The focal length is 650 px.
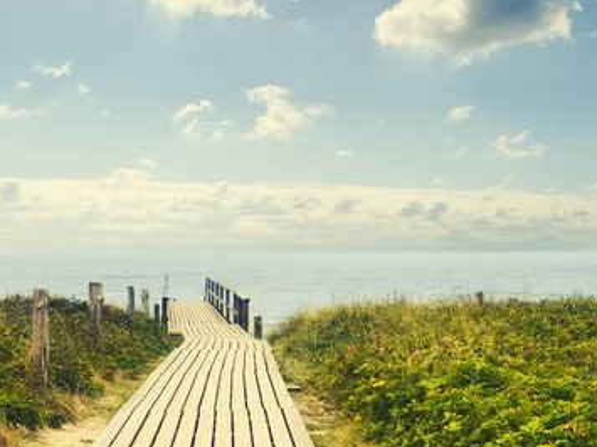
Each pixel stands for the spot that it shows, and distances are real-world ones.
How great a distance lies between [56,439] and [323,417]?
3.44 m

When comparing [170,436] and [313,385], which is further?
[313,385]

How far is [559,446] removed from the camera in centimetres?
432

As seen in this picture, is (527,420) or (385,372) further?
(385,372)

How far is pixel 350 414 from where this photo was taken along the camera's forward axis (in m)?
8.42

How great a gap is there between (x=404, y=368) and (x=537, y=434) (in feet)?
11.2

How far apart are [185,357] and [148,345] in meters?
1.39

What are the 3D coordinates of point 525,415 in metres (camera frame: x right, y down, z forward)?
(1.76, 1.51, 5.22)

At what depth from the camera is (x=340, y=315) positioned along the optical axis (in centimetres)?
1658

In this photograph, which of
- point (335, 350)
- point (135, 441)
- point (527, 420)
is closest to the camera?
point (527, 420)

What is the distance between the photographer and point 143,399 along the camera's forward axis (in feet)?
28.2

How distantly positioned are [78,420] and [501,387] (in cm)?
498

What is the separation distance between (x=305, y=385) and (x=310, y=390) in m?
0.37

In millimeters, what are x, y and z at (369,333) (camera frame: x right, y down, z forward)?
(1348, 2151, 12713)

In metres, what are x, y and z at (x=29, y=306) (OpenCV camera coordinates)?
(-6.25, 1.94, 14.51)

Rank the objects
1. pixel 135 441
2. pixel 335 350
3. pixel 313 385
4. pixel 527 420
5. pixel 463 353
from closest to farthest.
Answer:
pixel 527 420 < pixel 135 441 < pixel 463 353 < pixel 313 385 < pixel 335 350

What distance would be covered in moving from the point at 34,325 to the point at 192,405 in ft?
8.05

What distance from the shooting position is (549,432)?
4507mm

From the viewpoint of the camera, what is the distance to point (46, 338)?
8.58m

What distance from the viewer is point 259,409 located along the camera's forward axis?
8.15 meters

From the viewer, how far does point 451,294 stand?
834 inches

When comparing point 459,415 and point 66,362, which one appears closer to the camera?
point 459,415

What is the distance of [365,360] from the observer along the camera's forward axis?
9.62 metres
